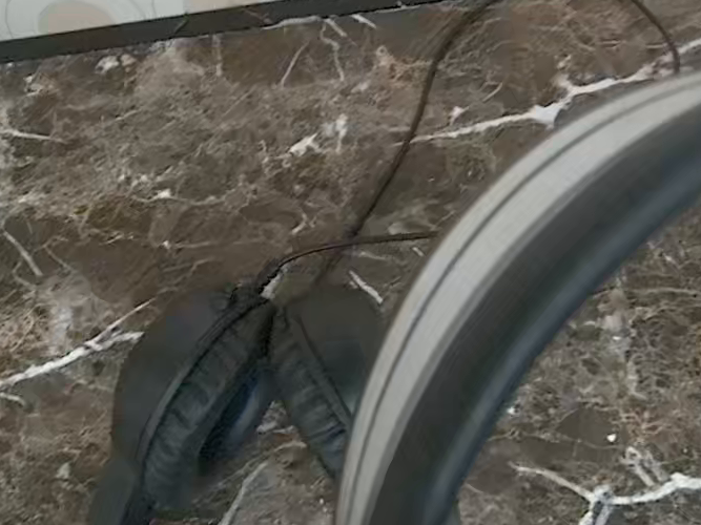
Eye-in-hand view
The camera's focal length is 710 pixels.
**Question:** Compared with pixel column 697, row 277, is the black headphones near column 192, row 414 closer to the camera?
**Answer:** Yes.

**Question:** Is it pixel column 359, row 108 or pixel column 539, row 321 that's closer to the camera?
**Answer:** Pixel column 539, row 321.

**Question:** Distance from camera: which is greater, pixel column 393, row 477 or pixel column 416, row 216?
**Answer:** Pixel column 416, row 216.

**Question:** what is distance of pixel column 385, row 460 to the camera
Answer in centimeters.
**Answer:** 7.1 centimetres.

**Question:** camera to pixel column 96, row 448 distance pls
Answer in centimeters.
**Answer:** 42.0 centimetres.

**Question:** How distant is the black headphones near column 192, row 414 from pixel column 697, row 277, in centimeters?
**Answer:** 29.5 centimetres.

